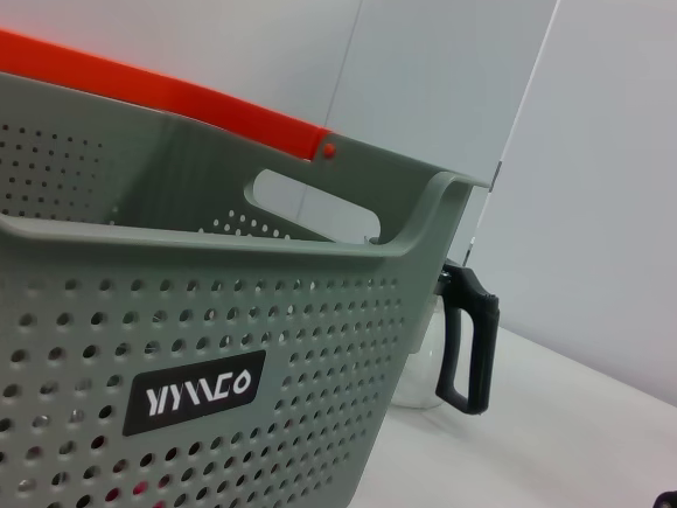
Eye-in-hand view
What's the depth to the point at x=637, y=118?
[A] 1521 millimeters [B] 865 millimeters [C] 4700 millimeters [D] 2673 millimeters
[B]
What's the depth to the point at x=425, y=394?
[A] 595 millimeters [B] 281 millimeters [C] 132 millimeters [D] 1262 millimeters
[A]
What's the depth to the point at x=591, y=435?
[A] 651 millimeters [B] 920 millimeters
[A]
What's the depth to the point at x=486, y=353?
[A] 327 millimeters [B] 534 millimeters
[B]
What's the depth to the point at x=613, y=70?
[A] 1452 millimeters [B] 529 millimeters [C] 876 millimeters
[C]
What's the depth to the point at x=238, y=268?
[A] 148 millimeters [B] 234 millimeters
[B]
